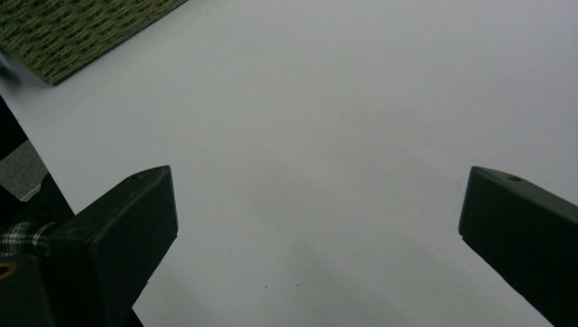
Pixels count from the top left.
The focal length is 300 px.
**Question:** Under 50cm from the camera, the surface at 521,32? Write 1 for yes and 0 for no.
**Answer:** 1

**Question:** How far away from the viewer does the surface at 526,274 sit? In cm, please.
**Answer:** 7.3cm

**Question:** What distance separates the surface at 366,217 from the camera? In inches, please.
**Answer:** 7.6in

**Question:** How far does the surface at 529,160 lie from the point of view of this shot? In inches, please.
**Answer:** 7.6in

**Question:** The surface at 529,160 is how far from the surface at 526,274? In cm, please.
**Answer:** 15.9cm

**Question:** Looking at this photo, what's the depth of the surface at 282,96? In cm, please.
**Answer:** 26.7cm

